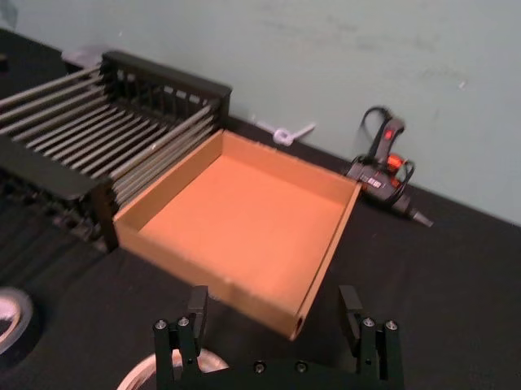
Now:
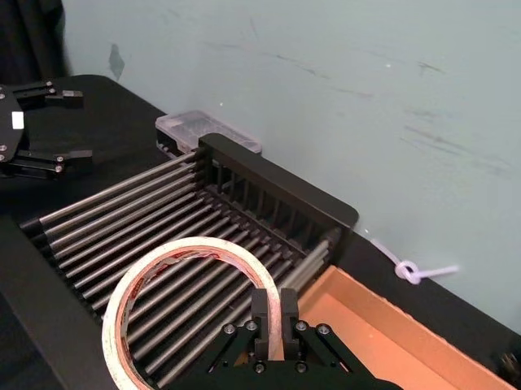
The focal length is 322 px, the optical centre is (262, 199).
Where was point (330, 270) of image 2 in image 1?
[218, 132]
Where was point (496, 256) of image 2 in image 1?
[332, 107]
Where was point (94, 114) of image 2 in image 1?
out of view
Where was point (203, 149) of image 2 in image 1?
[108, 63]
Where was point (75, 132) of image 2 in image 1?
out of view
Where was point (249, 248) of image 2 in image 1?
[158, 134]
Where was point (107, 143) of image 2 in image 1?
[18, 80]
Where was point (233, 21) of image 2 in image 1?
out of view
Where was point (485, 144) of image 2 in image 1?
[306, 22]
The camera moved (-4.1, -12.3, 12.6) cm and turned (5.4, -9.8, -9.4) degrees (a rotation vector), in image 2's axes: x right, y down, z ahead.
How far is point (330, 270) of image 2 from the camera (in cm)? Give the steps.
Match in image 1: (218, 132)
Lens distortion: small
With the camera's turn undone = (218, 132) rotated by (-5.4, 9.8, 9.4) degrees = (282, 162)
Parallax in y = 162 - 270 = -108 px
Pixels from centre = 162 - 199 = -37 px
Depth = (focal length · move down - pixels from centre · move ahead) / parallax = (322 · (-12.3) - (-37) · 12.6) / (-108) = (-3960.6 - (-466.2)) / (-108) = -3494.4 / (-108) = 32.4 cm
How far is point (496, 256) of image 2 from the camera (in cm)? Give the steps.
Match in image 1: (332, 107)
Lens distortion: small
With the camera's turn undone = (332, 107) rotated by (-5.4, 9.8, 9.4) degrees = (403, 152)
Parallax in y = 152 - 256 = -104 px
Pixels from centre = 152 - 199 = -47 px
Depth = (focal length · move down - pixels from centre · move ahead) / parallax = (322 · (-12.3) - (-47) · 12.6) / (-104) = (-3960.6 - (-592.2)) / (-104) = -3368.4 / (-104) = 32.4 cm
